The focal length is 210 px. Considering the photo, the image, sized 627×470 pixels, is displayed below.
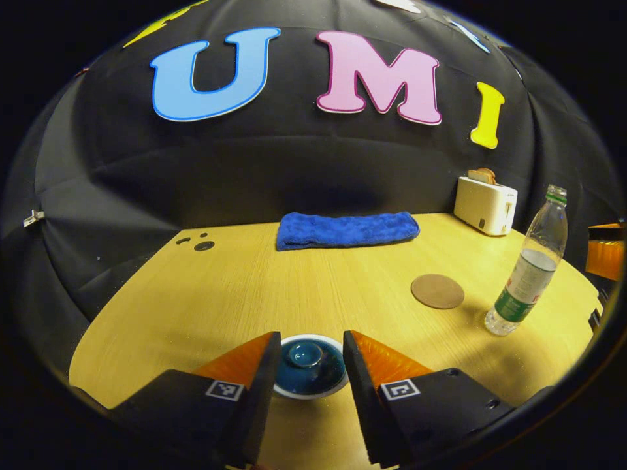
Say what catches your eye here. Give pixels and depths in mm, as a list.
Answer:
- table (214, 294): 306 mm
- coaster (437, 291): 287 mm

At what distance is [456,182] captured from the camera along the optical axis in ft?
1.769

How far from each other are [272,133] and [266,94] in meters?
0.115

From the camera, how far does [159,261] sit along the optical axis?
0.403m

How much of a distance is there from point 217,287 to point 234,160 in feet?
1.089

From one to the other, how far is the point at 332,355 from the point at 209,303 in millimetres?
236

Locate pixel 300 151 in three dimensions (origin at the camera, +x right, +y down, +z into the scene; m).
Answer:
(-0.030, -0.226, 0.453)

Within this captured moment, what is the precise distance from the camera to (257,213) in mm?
541

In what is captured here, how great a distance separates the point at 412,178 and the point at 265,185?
40.3 centimetres

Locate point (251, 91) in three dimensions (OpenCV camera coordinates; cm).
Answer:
(-13.6, -36.9, 34.5)

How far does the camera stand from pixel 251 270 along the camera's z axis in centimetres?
38.0

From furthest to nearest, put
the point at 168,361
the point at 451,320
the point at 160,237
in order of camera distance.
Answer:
the point at 160,237 → the point at 451,320 → the point at 168,361

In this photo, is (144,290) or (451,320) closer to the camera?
(451,320)

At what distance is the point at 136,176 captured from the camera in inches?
15.61

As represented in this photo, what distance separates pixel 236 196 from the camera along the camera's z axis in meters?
0.502

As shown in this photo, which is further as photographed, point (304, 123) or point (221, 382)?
point (304, 123)

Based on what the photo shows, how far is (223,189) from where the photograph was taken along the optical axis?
484 mm

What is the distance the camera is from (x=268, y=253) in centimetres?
44.7
